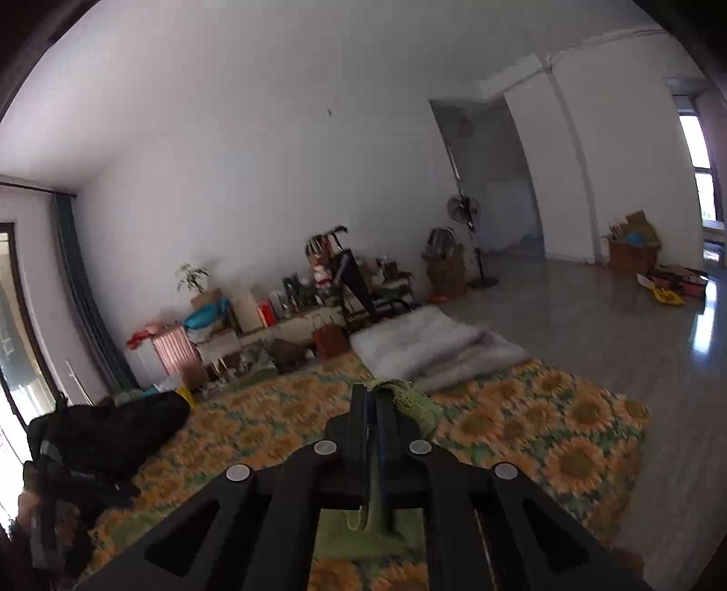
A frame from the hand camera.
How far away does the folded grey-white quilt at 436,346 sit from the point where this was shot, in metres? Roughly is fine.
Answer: 0.39
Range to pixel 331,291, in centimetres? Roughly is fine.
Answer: 204
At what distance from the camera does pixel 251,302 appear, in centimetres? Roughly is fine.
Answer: 215
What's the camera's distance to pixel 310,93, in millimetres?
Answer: 2127
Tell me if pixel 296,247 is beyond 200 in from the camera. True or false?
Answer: False.
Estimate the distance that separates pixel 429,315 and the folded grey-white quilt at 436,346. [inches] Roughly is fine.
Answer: 4
